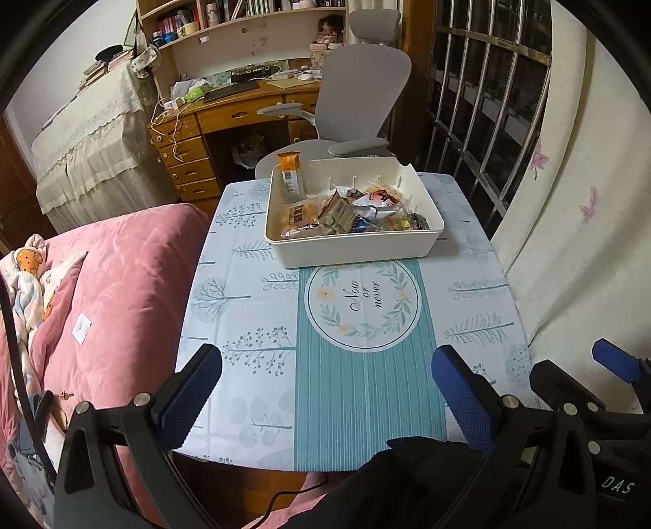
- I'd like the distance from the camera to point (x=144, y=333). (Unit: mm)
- 581 mm
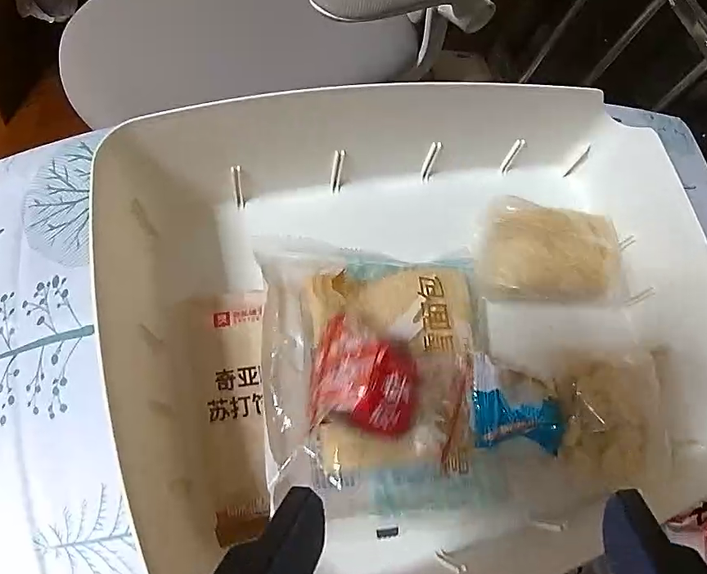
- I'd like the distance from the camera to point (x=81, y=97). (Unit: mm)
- 567 mm
